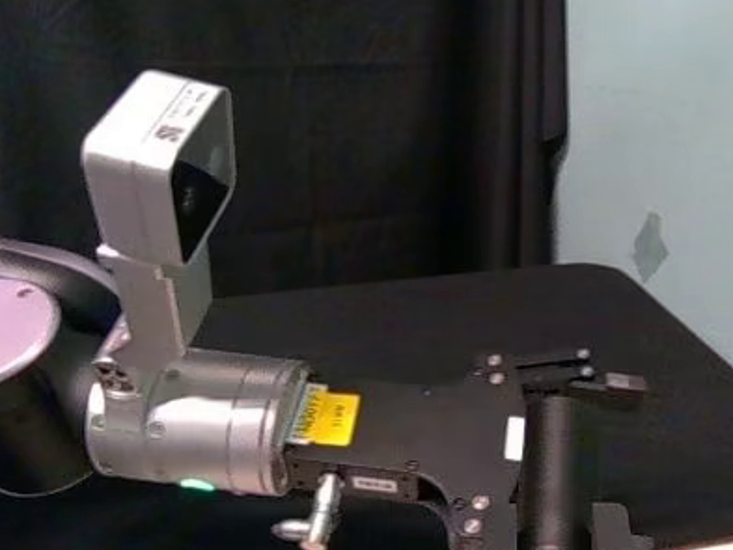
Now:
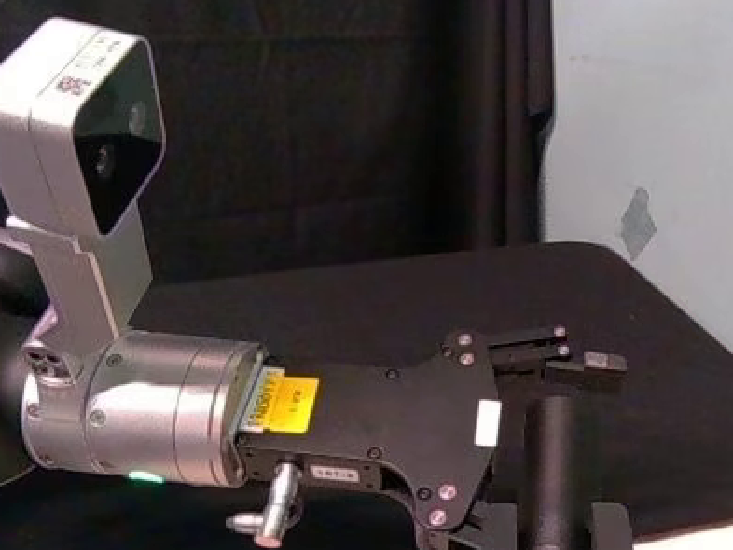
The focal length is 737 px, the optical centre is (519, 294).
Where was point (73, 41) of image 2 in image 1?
[167, 93]
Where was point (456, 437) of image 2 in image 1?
[487, 451]
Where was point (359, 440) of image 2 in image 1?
[397, 453]
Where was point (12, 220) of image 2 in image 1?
[102, 249]
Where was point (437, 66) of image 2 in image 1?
[455, 91]
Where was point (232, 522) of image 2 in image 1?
[278, 529]
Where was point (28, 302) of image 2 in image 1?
[91, 321]
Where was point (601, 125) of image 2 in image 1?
[614, 152]
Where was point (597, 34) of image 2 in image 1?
[612, 64]
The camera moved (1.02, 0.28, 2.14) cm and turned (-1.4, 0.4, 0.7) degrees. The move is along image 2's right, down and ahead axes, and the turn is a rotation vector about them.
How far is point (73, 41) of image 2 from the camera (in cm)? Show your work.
Same point in image 1: (167, 93)
Lens distortion: small
Without the rotation = (167, 93) rotated by (1.4, -0.4, -0.7) degrees = (156, 77)
Shift in x = 156 - 73 = 83 px
Pixels from centre = 156 - 519 = -363 px
Depth = (focal length * move right - pixels from centre * move ahead) / shift = (737 * 1.02 - (-363) * 2.14) / 83 = (751.74 - (-776.82)) / 83 = 1528.56 / 83 = 18.4 cm
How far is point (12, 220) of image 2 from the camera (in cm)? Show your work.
Same point in image 1: (102, 249)
Lens distortion: small
Without the rotation = (102, 249) rotated by (1.4, -0.4, -0.7) degrees = (94, 236)
Shift in x = 94 - 12 = 82 px
Pixels from centre = 94 - 519 = -425 px
Depth = (focal length * move right - pixels from centre * move ahead) / shift = (737 * 1.02 - (-425) * 2.14) / 82 = (751.74 - (-909.5)) / 82 = 1661.24 / 82 = 20.3 cm
